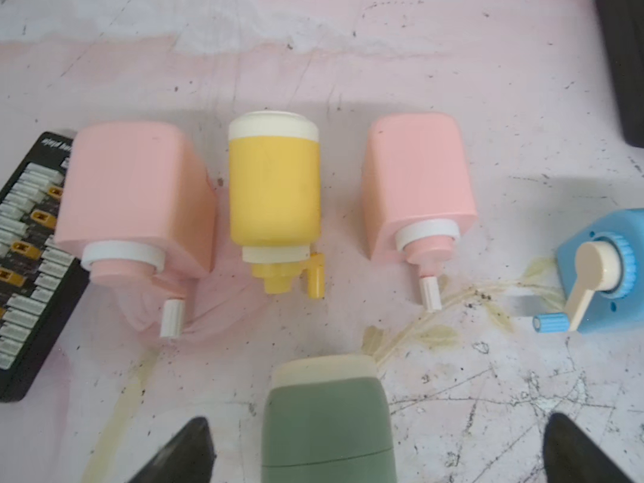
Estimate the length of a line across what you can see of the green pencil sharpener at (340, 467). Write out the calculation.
Real size ≈ 5.3 cm
Edges: (262, 467), (394, 467)
Size in the image = 394 − 262 = 132 px
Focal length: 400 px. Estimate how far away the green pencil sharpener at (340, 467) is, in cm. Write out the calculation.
Distance from the camera = focal length × real size / size in the image = 400 × 5.3 / 132 = 16.1 cm
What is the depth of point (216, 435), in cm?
22.5
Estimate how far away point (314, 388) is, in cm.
16.5
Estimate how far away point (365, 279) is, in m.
0.268
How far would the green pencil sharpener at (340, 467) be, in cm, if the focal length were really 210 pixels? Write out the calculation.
Distance from the camera = focal length × real size / size in the image = 210 × 5.3 / 132 = 8.4 cm
